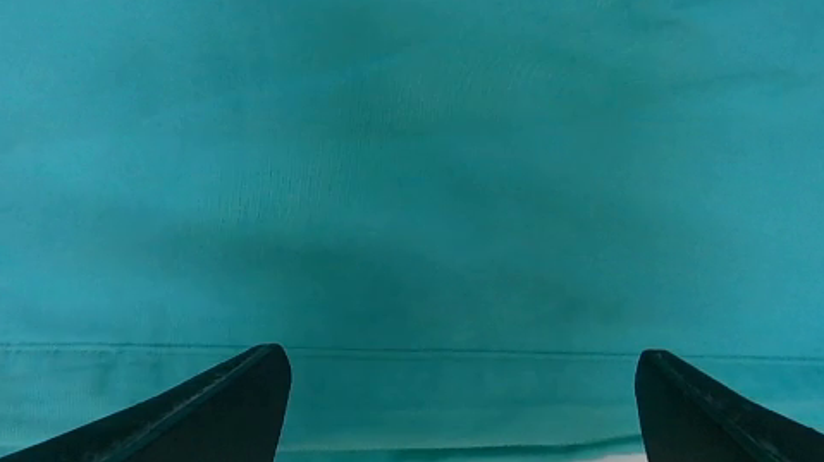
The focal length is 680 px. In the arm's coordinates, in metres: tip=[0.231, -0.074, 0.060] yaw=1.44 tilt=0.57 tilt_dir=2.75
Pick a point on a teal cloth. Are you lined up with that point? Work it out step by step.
Teal cloth: pixel (468, 134)
Spot straight below the gripper: (441, 285)
Gap right in the image ~ 0.007 m
Gap up in the image ~ 0.043 m
Image right, in the arm's axes = (cos(yaw), sin(yaw)) = (cos(1.44), sin(1.44)) = (0.130, 0.991)
Image up, in the arm's axes = (-sin(yaw), cos(yaw)) = (-0.991, 0.130)
Move = gap right * image right + gap up * image up = 0.007 * (0.130, 0.991) + 0.043 * (-0.991, 0.130) = (-0.042, 0.013) m
New position = tip + move = (0.231, -0.074) + (-0.042, 0.013) = (0.189, -0.061) m
Distance to move = sqrt((-0.042)**2 + 0.013**2) = 0.044 m
Lined up (within 0.02 m)? 0.044 >= 0.02, so no
